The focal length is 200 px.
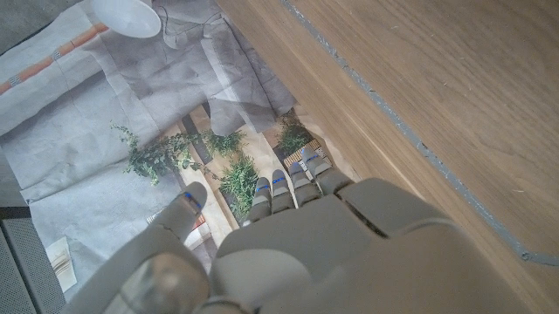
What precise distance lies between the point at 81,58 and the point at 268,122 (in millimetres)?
689

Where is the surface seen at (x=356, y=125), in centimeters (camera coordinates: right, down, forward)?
(17.4, -7.1, 41.6)

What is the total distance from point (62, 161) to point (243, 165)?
0.579 m

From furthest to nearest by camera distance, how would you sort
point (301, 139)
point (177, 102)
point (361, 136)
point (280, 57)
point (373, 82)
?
point (177, 102) → point (301, 139) → point (280, 57) → point (361, 136) → point (373, 82)

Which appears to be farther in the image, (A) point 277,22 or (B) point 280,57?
(B) point 280,57

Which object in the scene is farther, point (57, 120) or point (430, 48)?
point (57, 120)

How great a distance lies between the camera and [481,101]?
0.201 metres

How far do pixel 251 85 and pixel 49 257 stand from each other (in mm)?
731

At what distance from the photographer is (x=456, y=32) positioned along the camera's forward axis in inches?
7.26

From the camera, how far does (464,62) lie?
0.633ft

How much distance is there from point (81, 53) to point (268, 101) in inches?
26.49

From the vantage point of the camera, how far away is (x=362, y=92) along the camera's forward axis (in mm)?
342

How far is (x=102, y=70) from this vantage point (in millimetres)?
651

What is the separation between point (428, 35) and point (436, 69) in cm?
3.6

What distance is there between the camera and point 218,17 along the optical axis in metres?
0.690

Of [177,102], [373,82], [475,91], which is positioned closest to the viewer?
[475,91]

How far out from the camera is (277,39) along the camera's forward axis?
0.483 metres

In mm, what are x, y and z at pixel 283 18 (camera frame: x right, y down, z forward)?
(18, -272, 406)

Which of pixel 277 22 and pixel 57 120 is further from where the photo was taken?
pixel 57 120

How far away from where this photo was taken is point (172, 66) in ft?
2.150

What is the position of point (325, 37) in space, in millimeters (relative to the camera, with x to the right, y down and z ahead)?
(87, -196, 336)

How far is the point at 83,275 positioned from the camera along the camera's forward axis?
1.725 ft

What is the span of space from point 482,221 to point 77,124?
102.4 cm
